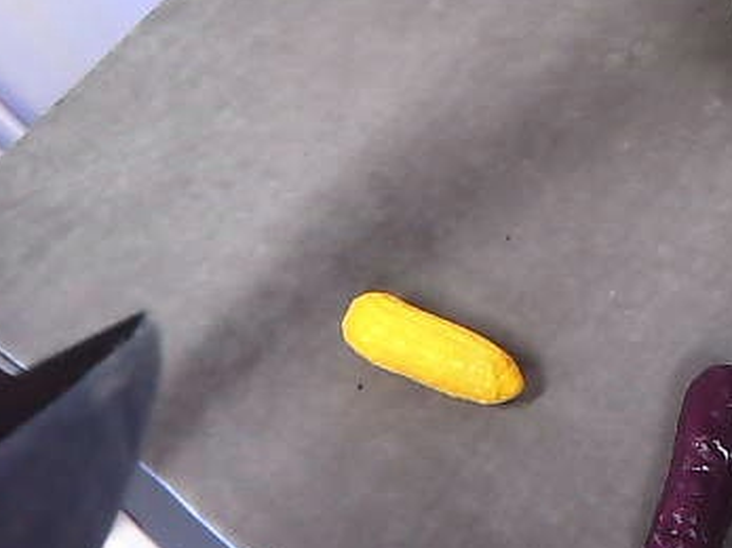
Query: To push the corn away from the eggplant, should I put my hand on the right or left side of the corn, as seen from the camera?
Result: right
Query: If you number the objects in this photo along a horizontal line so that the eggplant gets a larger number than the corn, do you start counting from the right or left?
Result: left
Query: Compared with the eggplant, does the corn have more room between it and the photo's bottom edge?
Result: yes
